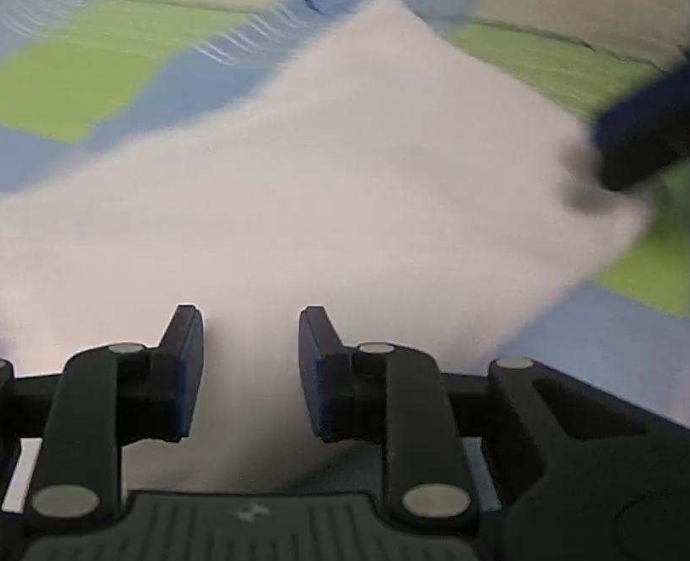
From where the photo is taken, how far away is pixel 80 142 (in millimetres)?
300

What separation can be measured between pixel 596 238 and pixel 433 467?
6.79 inches

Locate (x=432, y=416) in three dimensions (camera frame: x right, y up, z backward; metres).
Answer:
(0.012, -0.019, -0.086)

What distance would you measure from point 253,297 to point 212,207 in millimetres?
50

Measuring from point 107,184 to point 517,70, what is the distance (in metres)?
0.21

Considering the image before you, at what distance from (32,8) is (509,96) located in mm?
371

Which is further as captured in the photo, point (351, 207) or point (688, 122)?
point (351, 207)

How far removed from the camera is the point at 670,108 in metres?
0.17

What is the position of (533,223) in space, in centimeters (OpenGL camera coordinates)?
(6.9, 1.9, -22.5)

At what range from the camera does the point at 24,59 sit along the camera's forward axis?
0.38 meters

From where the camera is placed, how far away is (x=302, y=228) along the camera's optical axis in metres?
0.22

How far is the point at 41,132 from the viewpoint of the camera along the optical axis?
12.28 inches

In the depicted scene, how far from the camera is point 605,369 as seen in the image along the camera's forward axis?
198 millimetres

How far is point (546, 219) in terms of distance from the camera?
22.6cm

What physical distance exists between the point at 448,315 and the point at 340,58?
15.1cm

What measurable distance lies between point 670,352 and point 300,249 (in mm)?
134

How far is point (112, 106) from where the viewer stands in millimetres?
323

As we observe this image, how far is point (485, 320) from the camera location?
19.8cm

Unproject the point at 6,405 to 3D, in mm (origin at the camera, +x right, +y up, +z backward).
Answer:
(-49, -20, -84)

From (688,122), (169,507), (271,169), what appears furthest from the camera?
(271,169)

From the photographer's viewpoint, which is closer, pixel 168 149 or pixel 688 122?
pixel 688 122

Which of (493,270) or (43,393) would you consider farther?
(493,270)

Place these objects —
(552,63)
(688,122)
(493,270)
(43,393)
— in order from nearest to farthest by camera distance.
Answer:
(43,393)
(688,122)
(493,270)
(552,63)
